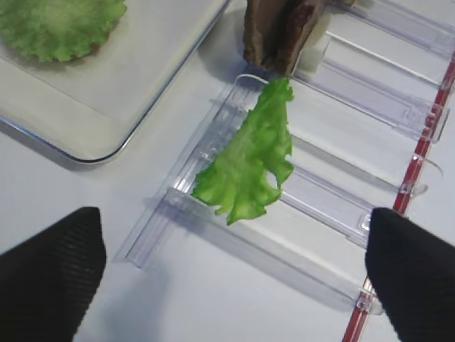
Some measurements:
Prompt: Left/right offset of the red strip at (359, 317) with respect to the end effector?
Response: right 92 millimetres

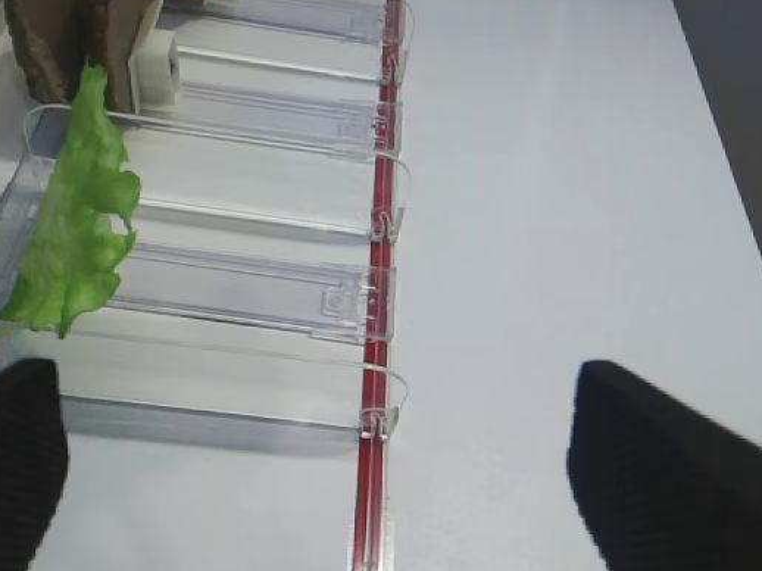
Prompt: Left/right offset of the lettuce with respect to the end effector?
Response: left 88 millimetres

